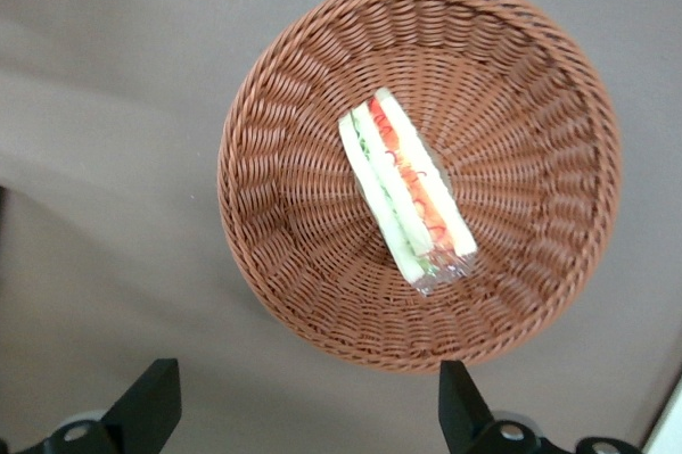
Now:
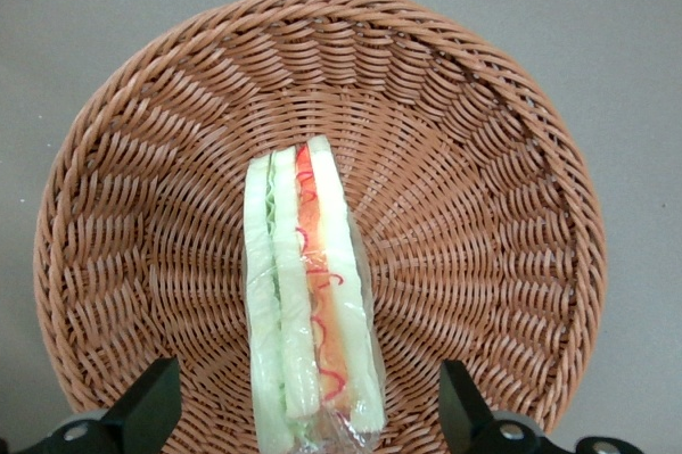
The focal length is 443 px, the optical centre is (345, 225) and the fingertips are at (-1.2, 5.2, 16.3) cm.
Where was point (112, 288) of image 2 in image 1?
[270, 235]
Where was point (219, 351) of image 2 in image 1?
[351, 261]
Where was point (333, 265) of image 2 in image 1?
[416, 167]
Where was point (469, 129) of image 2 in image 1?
[486, 49]
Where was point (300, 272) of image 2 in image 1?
[397, 178]
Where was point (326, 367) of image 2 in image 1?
[431, 225]
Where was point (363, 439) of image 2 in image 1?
[466, 258]
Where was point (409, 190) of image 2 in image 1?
[454, 107]
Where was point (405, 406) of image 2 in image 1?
[495, 267]
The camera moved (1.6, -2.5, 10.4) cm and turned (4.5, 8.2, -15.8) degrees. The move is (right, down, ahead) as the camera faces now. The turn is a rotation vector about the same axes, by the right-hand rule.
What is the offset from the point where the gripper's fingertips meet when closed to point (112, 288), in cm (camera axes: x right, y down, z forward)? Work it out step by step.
In image 1: (270, 235)
Lens distortion: small
With the camera's turn undone = (270, 235) rotated by (-4.5, -8.2, 15.8) degrees = (198, 240)
Parallax in x = 198 - 112 = 86 px
Pixels from centre = 198 - 345 = -147 px
Depth = (focal length · move right - pixels from centre · move ahead) / parallax = (443 · 1.6 - (-147) · 10.4) / 86 = (708.8 - (-1528.8)) / 86 = 2237.6 / 86 = 26.0 cm
Right of the camera = (x - centre x) · depth / focal length = (112 - 345) · 26.0 / 443 = -13.7 cm
Down from the camera = (y - centre y) · depth / focal length = (288 - 225) · 26.0 / 443 = 3.7 cm
Offset = (right, down, depth) - fingertips = (-13.7, 3.7, 26.0) - (-1.2, 5.2, 16.3) = (-12.5, -1.5, 9.7) cm
Would the fingertips close on that exact spot? no
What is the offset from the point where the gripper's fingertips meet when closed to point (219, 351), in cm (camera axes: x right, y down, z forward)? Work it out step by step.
In image 1: (351, 261)
Lens distortion: small
With the camera's turn undone = (351, 261) rotated by (-4.5, -8.2, 15.8) degrees = (273, 288)
Parallax in y = 288 - 351 = -63 px
Pixels from centre = 288 - 225 = 63 px
Depth = (focal length · move down - pixels from centre · move ahead) / parallax = (443 · (-2.5) - 63 · 10.4) / (-63) = (-1107.5 - 655.2) / (-63) = -1762.7 / (-63) = 28.0 cm
Right of the camera = (x - centre x) · depth / focal length = (219 - 345) · 28.0 / 443 = -8.0 cm
Down from the camera = (y - centre y) · depth / focal length = (351 - 225) · 28.0 / 443 = 8.0 cm
Offset = (right, down, depth) - fingertips = (-8.0, 8.0, 28.0) - (-1.2, 5.2, 16.3) = (-6.8, 2.8, 11.7) cm
Would the fingertips close on that exact spot? no
